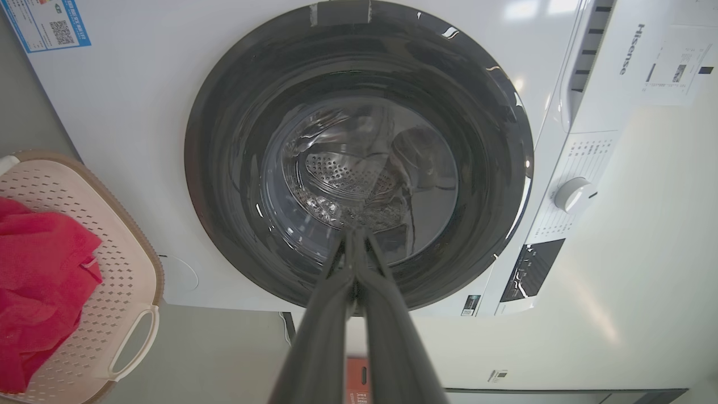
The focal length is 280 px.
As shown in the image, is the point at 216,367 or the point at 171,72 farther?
the point at 216,367

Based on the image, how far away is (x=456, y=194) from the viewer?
1.468 ft

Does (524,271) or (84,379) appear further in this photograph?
(524,271)

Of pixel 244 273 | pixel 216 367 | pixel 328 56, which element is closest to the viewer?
pixel 328 56

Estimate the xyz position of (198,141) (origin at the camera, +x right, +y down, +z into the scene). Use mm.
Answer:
(-233, -88, 404)

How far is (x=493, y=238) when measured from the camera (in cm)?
45.3

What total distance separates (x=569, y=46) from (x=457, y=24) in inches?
6.18

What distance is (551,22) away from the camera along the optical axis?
34.9 centimetres

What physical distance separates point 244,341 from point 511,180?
1.135 meters

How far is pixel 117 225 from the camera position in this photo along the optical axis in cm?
41.6

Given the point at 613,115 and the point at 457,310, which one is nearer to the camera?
the point at 613,115

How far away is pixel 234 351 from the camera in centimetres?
101.1

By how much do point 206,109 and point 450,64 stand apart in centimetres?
33.1

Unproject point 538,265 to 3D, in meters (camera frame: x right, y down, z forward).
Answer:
(0.375, 0.133, 0.564)

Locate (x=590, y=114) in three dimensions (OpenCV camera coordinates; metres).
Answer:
(0.350, -0.132, 0.412)

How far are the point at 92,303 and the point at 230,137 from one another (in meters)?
0.380

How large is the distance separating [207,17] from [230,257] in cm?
37.0

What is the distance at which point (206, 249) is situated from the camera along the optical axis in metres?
0.555

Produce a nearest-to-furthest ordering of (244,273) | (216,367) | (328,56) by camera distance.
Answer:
(328,56) < (244,273) < (216,367)

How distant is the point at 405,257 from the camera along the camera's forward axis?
519 mm

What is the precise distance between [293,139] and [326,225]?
18.3 centimetres

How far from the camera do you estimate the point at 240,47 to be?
1.124 ft

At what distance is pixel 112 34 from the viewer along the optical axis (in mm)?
367
